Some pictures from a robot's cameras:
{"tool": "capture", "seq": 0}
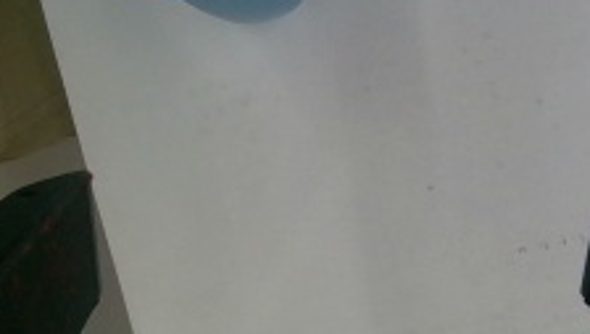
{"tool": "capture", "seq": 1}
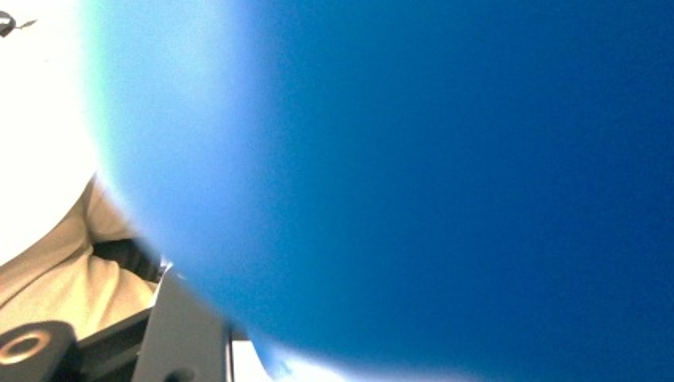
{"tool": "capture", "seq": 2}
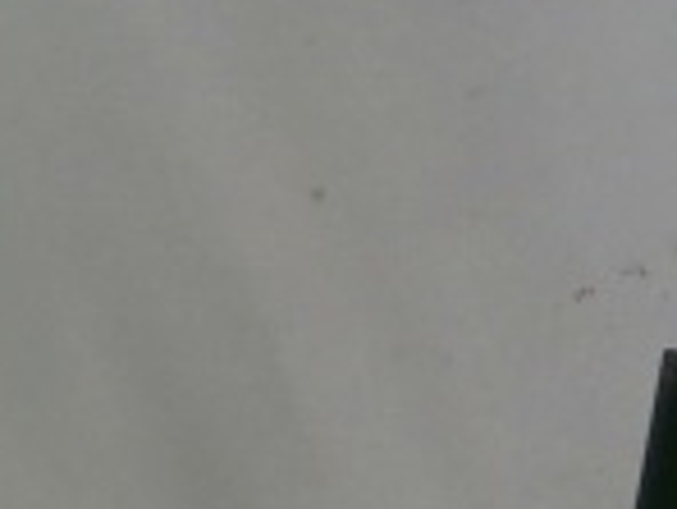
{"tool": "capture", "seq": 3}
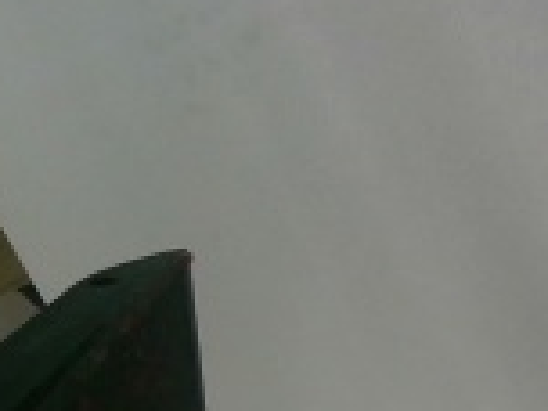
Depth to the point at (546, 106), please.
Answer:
0.197 m
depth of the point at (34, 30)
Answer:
0.225 m
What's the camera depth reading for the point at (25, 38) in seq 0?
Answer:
0.388 m
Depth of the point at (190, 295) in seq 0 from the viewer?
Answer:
0.296 m
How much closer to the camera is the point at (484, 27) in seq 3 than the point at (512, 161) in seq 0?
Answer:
0.078 m
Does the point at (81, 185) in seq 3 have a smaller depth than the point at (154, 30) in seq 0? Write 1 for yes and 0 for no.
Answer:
1
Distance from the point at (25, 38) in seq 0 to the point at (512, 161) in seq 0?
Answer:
0.322 m
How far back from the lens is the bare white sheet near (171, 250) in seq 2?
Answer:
0.192 m
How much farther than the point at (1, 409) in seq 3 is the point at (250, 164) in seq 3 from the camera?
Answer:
0.148 m
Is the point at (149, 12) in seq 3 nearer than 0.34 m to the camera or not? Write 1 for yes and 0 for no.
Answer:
1
